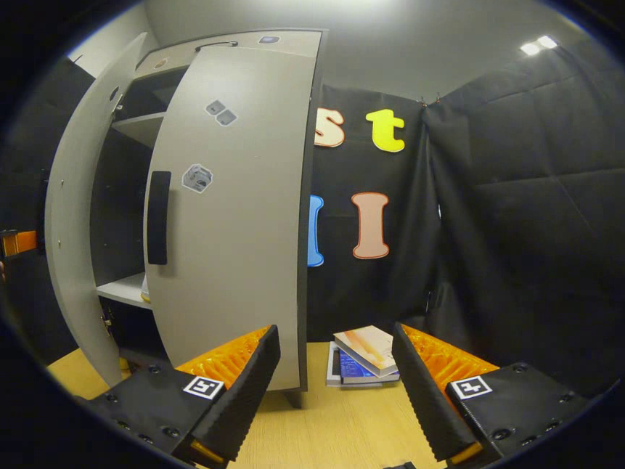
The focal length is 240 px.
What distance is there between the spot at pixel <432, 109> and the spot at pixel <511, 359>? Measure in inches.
About 53.2 inches
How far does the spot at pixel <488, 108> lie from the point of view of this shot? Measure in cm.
About 58.0 centimetres
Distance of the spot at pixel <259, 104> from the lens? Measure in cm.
About 32.7 centimetres
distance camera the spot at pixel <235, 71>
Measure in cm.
About 30.3 centimetres
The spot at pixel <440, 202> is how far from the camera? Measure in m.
About 0.944 metres
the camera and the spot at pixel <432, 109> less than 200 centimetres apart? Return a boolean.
True
